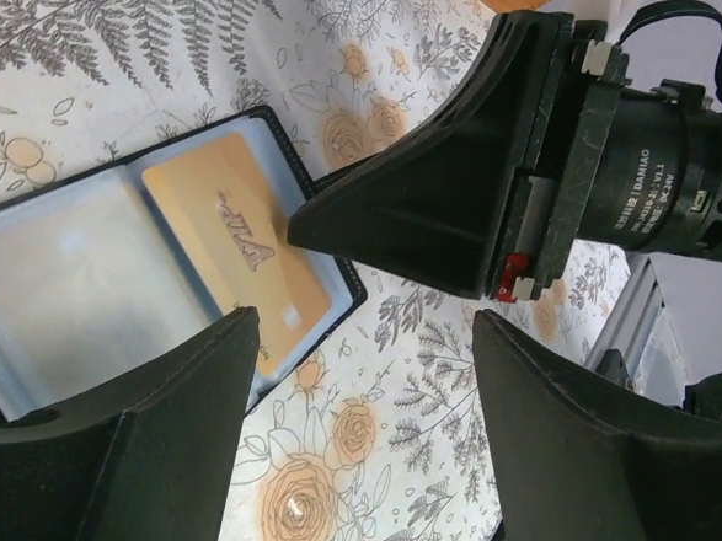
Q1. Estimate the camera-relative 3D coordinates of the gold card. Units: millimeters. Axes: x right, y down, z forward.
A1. (-62, -23, 199)

